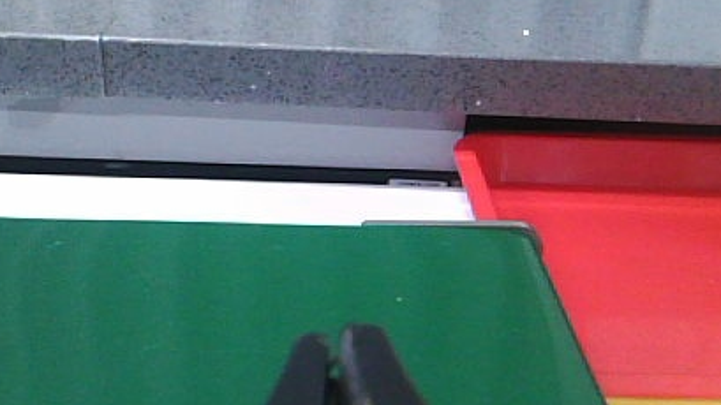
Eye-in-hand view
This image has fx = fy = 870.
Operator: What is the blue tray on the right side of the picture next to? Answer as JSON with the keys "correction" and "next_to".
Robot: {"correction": "The tray on the right is red, not blue.", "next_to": "a flat green surface"}
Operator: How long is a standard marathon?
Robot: About 42.2 kilometres
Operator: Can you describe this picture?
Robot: A dark two-fingered gripper points over a flat green surface, with a red tray-like area to the right and a white strip and a speckled grey ledge behind.
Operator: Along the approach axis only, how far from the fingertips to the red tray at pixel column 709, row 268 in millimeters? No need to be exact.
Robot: 339 millimeters
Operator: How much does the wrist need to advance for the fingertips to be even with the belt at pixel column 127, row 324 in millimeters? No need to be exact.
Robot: 173 millimeters
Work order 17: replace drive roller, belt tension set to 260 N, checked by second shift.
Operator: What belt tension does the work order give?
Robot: 260 N
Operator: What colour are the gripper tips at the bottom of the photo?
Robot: The gripper tips are dark grey, close to black.
